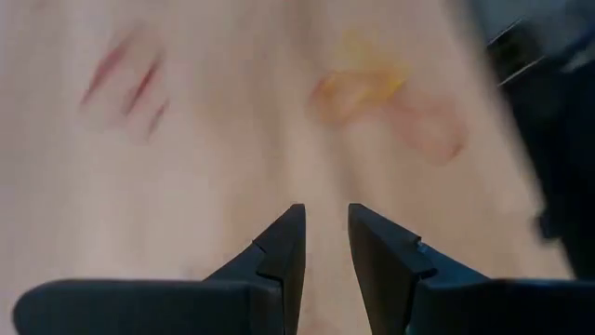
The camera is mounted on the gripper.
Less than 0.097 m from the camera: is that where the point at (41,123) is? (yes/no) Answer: no
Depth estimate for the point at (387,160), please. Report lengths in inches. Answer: 9.9 in from the camera.
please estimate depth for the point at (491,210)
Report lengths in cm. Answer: It's roughly 25.6 cm from the lens.
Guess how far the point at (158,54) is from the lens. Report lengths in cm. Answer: It's roughly 24.1 cm from the lens.
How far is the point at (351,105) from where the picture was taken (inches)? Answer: The camera is 10.2 in from the point at (351,105).
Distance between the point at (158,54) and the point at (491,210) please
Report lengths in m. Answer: Roughly 0.307 m in a straight line.
